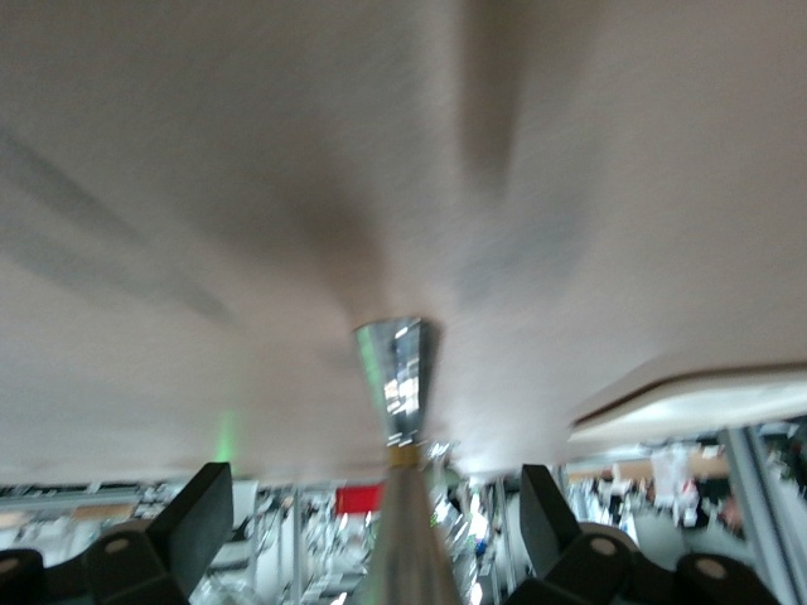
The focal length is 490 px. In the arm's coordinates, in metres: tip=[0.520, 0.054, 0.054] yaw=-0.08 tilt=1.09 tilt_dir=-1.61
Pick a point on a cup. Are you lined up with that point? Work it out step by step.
Cup: pixel (401, 380)
Spot straight below the gripper: (365, 314)
Error right in the picture ~ 0.012 m
Error up in the picture ~ -0.023 m
Picture right, in the arm's axes = (cos(yaw), sin(yaw)) = (cos(-0.08), sin(-0.08)) = (0.997, -0.080)
Picture up, in the arm's axes = (-sin(yaw), cos(yaw)) = (0.080, 0.997)
Move = error right * picture right + error up * picture up = 0.012 * (0.997, -0.080) + (-0.023) * (0.080, 0.997) = (0.010, -0.024) m
Goal = tip + move = (0.520, 0.054) + (0.010, -0.024) = (0.530, 0.030) m
Length of the move = sqrt(0.010**2 + (-0.024)**2) = 0.026 m
Lined up (within 0.02 m)? 0.026 >= 0.02, so no
